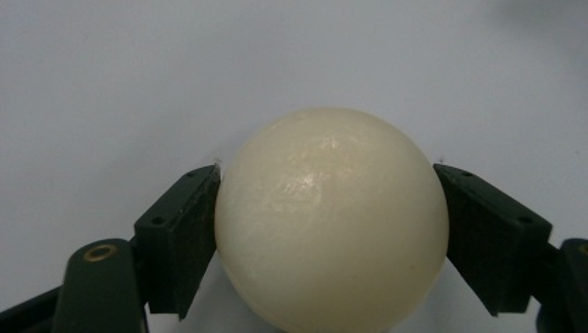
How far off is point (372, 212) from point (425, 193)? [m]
0.016
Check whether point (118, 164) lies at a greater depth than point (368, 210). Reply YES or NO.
YES
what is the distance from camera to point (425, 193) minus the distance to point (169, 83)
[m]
-0.059
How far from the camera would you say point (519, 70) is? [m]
0.137
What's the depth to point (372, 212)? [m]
0.071
